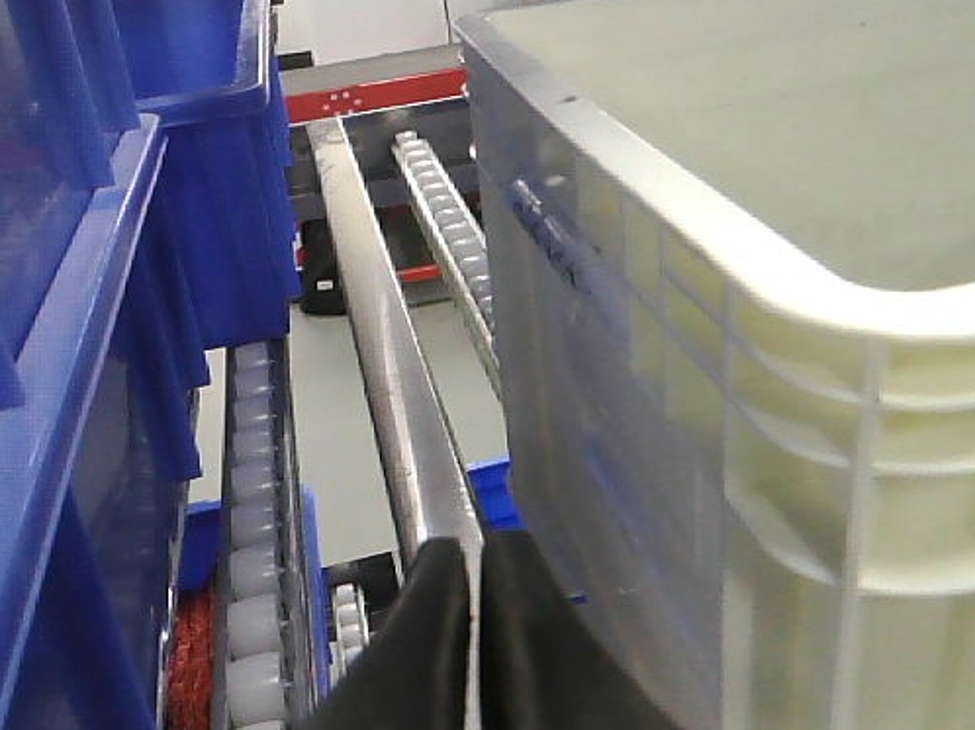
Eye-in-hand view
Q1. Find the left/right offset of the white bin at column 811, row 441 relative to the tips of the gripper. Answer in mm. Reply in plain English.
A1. 57 mm right.

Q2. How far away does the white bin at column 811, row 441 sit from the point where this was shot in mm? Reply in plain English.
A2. 161 mm or so.

